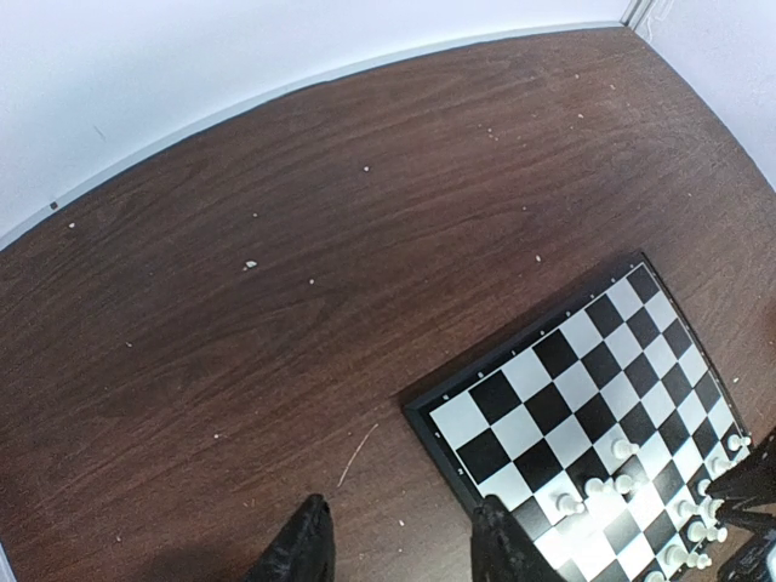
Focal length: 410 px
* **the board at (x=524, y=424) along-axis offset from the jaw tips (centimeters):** 16
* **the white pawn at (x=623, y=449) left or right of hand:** right
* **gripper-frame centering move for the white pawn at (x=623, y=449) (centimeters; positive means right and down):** (18, 14)
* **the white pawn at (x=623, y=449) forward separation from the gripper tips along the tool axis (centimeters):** 15
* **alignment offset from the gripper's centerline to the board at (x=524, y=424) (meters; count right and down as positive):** (0.09, 0.11)
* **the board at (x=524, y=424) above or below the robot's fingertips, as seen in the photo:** above
